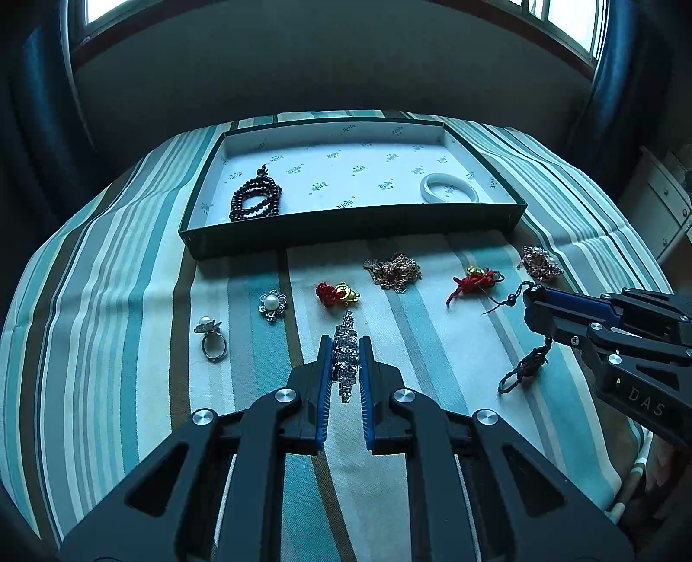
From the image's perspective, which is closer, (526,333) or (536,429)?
(536,429)

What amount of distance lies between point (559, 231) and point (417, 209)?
0.701 ft

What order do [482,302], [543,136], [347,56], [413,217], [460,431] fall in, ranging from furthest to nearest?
[543,136]
[347,56]
[413,217]
[482,302]
[460,431]

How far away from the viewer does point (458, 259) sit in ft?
0.704

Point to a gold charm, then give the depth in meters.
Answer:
(337, 293), 0.178 meters

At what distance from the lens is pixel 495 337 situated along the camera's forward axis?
172 millimetres

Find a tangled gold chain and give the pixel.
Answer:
(394, 267)

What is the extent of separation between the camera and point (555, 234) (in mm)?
245

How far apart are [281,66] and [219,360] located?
72.3 cm

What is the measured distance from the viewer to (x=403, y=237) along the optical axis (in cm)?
22.8

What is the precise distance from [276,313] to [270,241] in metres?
0.062

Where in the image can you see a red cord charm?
(474, 280)

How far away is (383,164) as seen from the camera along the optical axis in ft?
0.996

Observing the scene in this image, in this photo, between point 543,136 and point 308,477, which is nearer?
point 308,477

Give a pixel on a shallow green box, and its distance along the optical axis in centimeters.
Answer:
(346,228), 21.0 centimeters

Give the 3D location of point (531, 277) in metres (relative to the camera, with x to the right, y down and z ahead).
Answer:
(0.177, -0.002, 0.208)

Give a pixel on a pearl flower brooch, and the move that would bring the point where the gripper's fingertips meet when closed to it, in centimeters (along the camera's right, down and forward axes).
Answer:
(273,304), offset (-5.0, -1.8, 4.7)

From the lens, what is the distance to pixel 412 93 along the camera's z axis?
2.127 feet

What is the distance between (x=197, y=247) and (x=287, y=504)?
19.6 cm

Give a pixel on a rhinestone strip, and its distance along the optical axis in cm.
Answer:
(346, 359), 11.2 cm

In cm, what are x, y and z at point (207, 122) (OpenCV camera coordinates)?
(-39.7, -45.4, 59.1)

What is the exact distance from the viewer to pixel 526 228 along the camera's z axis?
0.248 metres

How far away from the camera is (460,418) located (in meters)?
0.070
